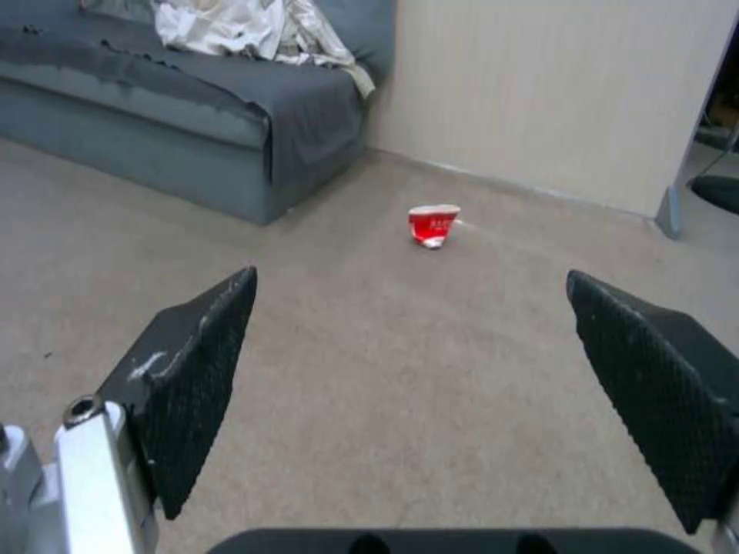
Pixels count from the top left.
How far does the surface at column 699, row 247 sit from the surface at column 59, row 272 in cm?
181.6
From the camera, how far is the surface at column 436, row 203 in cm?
126.2
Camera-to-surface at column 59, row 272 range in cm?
73.9
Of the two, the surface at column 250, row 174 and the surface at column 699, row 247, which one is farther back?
surface at column 699, row 247
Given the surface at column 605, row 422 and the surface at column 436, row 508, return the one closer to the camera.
surface at column 436, row 508
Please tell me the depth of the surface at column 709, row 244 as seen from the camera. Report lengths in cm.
128.6
